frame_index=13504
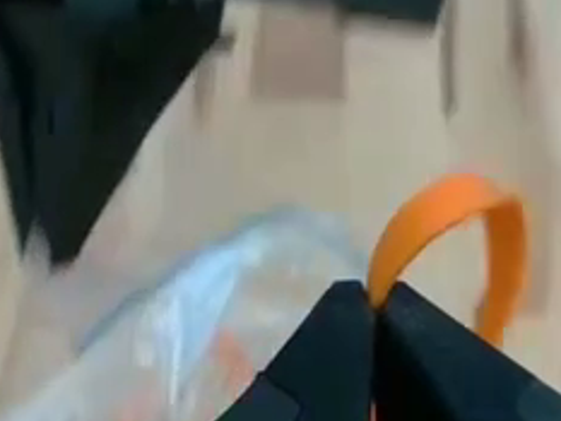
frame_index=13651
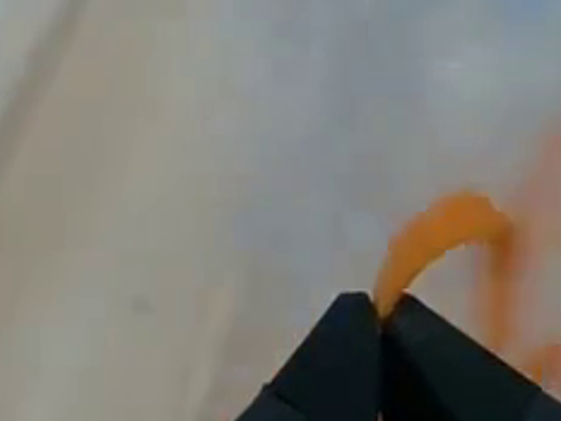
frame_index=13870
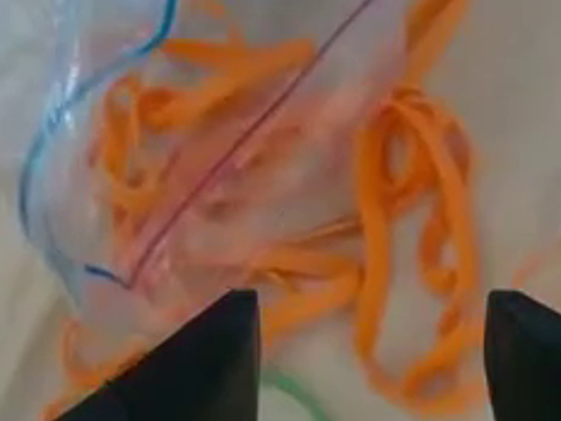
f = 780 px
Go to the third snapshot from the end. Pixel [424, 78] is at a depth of 35.4 cm.
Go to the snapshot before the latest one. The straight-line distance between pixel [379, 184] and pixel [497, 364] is 15.8 cm.
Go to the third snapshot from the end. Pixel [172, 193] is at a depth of 32.7 cm.
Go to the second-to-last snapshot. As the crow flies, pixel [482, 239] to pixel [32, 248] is 13.8 cm.
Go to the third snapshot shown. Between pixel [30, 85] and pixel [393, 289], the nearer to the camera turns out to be pixel [393, 289].
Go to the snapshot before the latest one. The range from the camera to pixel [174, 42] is 27.3 cm.
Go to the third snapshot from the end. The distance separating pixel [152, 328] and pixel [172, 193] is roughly 6.1 cm.
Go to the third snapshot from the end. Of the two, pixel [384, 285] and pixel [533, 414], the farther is pixel [384, 285].
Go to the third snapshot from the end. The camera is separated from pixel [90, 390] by 28.2 cm.
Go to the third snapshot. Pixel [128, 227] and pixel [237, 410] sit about 13.5 cm from each other.
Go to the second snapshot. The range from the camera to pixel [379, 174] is 23.6 cm.
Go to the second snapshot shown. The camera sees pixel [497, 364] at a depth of 7.9 cm.
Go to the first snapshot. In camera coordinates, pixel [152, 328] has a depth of 29.3 cm.
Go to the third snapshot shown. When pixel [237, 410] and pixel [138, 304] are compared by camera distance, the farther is pixel [138, 304].
